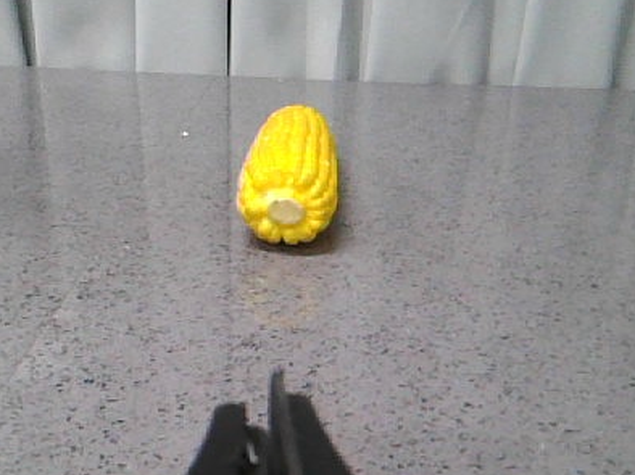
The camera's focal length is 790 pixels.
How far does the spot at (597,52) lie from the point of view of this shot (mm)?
745
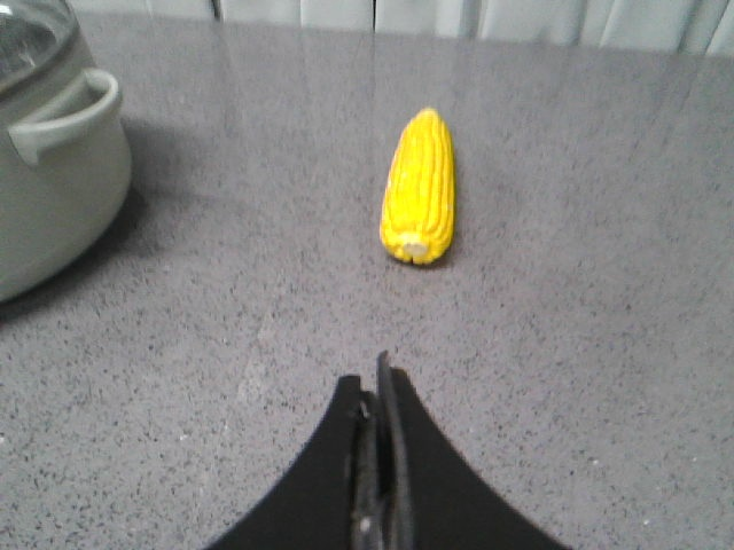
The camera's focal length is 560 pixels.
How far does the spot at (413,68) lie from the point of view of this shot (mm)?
622
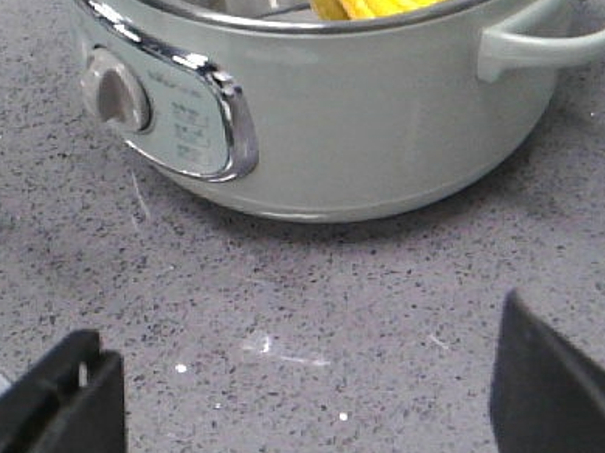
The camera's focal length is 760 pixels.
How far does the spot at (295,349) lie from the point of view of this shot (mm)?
343
